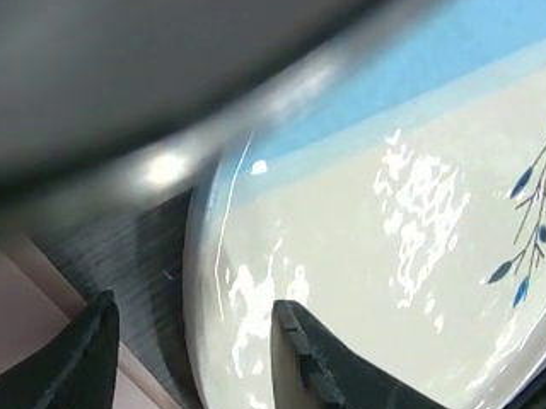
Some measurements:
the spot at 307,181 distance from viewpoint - 17cm
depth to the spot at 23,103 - 12cm
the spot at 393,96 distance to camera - 18cm
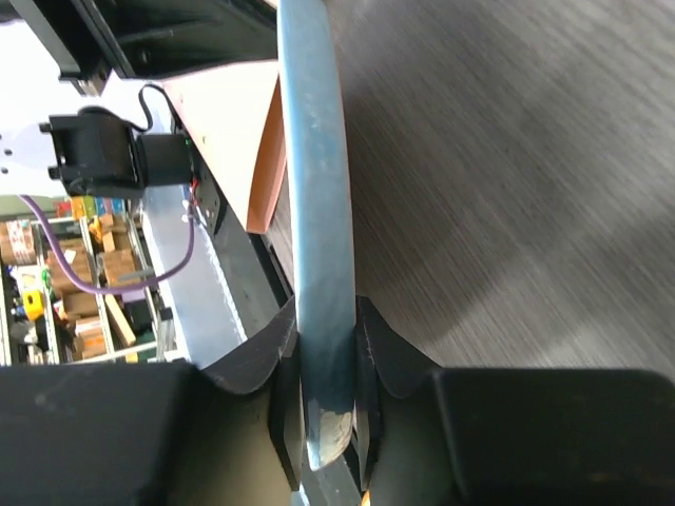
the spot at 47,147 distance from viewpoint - 40cm
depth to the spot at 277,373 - 8cm
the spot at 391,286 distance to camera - 24cm
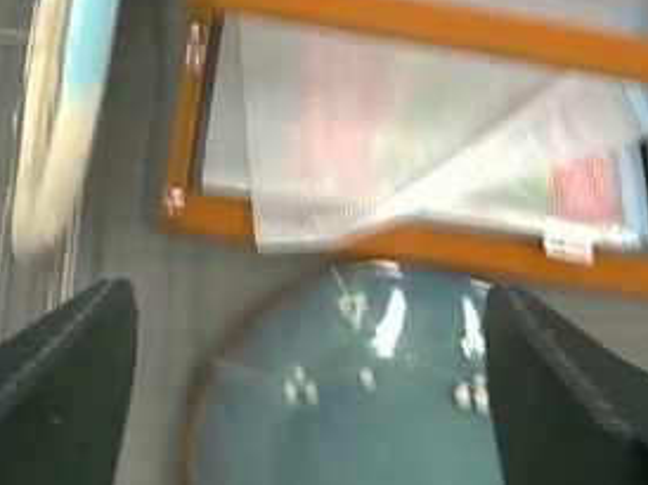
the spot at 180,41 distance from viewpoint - 54cm
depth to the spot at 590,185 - 51cm
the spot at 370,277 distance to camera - 48cm
